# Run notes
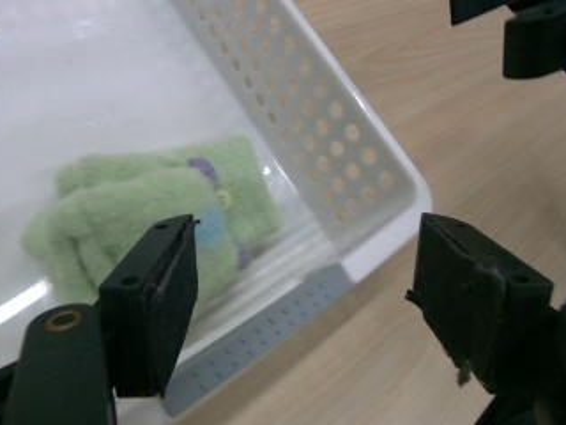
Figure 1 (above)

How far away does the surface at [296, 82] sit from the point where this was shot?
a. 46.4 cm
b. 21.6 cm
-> b
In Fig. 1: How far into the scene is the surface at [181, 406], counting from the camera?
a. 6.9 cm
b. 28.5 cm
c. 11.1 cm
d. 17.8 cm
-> c
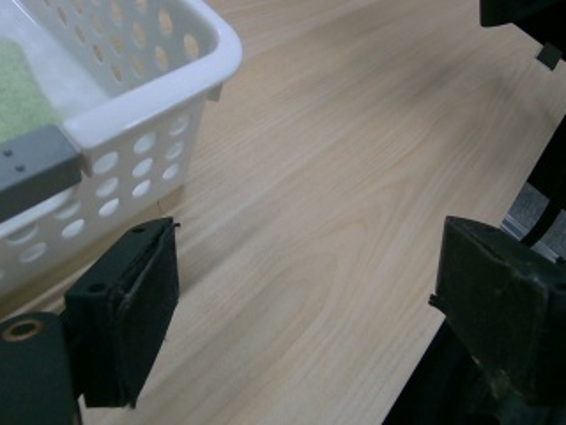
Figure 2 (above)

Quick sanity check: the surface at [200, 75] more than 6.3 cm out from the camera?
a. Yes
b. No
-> a
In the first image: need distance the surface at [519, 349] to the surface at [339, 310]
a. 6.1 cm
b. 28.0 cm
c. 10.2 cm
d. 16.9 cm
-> d
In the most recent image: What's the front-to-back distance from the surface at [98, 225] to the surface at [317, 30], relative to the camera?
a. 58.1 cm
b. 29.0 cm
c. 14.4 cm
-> c
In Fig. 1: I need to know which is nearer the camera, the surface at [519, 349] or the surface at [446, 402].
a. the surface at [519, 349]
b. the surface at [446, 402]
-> a
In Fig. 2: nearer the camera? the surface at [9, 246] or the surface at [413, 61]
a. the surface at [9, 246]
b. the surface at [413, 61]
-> a
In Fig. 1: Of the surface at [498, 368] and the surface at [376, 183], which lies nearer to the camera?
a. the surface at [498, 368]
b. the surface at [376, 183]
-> a
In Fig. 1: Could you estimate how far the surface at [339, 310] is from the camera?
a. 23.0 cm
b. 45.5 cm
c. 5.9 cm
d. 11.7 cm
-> a
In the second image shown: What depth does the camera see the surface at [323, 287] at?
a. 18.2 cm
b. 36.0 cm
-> a
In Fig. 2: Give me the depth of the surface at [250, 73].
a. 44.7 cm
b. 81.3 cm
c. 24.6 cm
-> c
